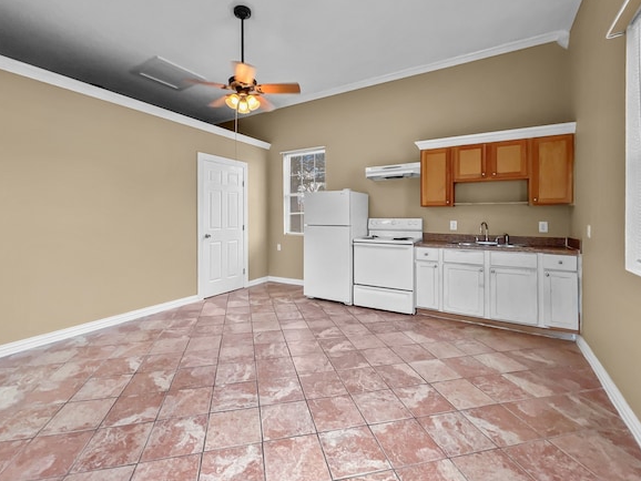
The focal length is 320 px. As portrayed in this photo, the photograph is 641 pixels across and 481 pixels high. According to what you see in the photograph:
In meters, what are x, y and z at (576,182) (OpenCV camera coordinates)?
(2.52, -0.58, 3.18)

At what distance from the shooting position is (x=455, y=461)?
5.11 ft

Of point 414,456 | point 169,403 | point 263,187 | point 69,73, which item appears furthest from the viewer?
point 263,187

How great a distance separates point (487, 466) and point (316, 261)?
3278 millimetres

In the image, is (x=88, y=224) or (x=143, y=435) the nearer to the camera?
(x=143, y=435)

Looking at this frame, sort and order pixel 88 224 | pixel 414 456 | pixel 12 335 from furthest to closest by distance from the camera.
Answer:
1. pixel 88 224
2. pixel 12 335
3. pixel 414 456

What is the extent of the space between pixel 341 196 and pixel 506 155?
198 centimetres

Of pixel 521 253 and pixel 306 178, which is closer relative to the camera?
pixel 521 253

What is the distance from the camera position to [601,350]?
2448mm

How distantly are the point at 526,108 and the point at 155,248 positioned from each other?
191 inches

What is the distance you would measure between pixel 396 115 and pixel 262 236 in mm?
3027

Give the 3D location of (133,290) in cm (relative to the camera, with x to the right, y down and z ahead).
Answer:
(-228, 61, 379)

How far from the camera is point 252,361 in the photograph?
8.69 feet

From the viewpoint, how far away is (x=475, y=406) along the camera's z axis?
2025 millimetres

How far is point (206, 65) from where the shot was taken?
4.08 meters

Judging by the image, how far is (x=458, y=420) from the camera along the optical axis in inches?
74.0

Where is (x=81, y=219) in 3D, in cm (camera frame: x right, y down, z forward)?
(-254, -22, 329)

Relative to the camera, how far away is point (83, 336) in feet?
10.5

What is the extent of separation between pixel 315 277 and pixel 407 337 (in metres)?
1.74

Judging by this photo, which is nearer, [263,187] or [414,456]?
[414,456]

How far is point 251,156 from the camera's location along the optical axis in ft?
17.9

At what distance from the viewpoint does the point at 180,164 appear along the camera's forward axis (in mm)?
4305

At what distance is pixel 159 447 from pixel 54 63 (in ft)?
15.4
